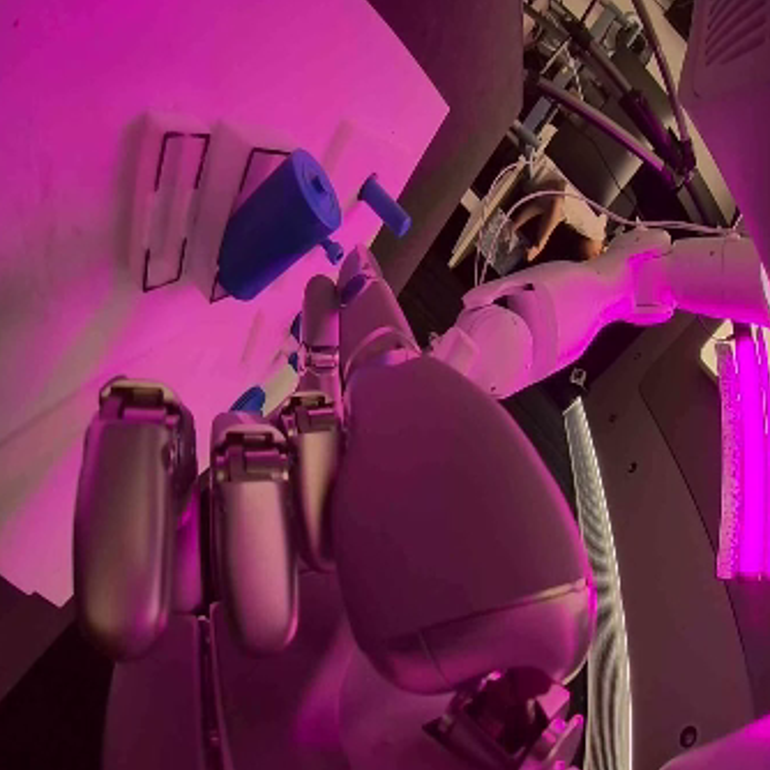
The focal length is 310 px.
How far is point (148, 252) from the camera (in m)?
0.10
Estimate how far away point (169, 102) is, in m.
0.07
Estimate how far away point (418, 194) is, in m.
0.37
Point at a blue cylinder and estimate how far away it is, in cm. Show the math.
Location: (296, 208)
Opposite edges: (246, 201), (302, 257)
Span in pixels = sqrt((302 - 246)**2 + (257 - 201)**2) = 79 px
Actual span ~ 3.0 cm
Depth = focal length * actual span / span in pixels = 310 * 3.0 / 79 = 11.8 cm
